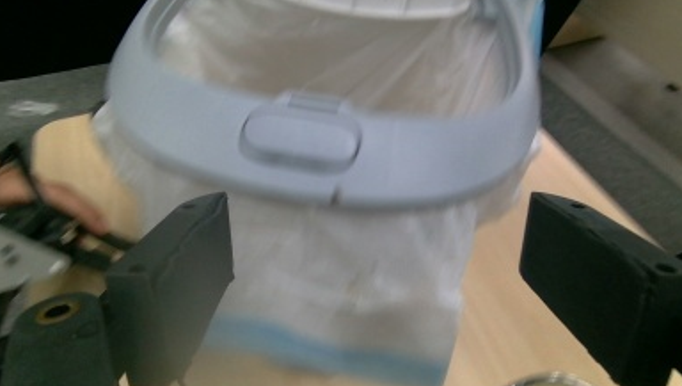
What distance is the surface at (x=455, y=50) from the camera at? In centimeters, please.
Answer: 24.8 cm
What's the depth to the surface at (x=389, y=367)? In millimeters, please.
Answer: 158 mm
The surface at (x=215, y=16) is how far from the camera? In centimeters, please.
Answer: 22.5 cm
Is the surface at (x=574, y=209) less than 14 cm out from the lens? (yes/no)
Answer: Yes
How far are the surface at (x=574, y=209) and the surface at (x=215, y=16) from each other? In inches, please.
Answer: 8.5 in
